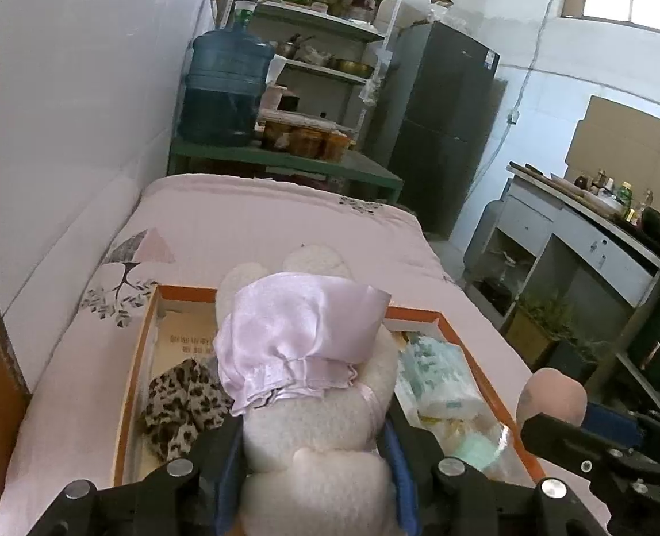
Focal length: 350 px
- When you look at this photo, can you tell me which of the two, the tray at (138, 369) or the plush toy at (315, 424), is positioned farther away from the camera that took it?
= tray
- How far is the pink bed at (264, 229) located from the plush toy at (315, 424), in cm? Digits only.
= 45.8
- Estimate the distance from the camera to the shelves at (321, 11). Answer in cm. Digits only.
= 185.6
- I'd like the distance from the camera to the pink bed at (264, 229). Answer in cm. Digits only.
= 52.0
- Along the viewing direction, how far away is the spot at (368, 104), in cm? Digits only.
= 204.5
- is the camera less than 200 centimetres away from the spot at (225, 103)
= yes
